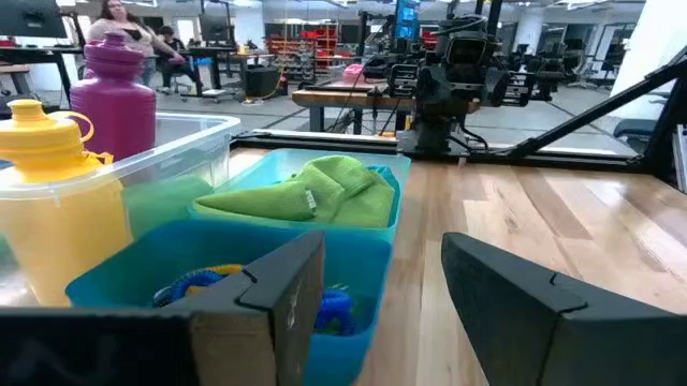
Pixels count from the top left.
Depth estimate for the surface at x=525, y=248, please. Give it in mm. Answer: 396 mm
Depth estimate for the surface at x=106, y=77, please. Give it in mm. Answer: 371 mm
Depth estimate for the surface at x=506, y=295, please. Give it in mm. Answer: 72 mm
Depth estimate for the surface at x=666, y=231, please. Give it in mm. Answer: 437 mm
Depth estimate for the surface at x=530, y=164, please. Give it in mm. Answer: 635 mm
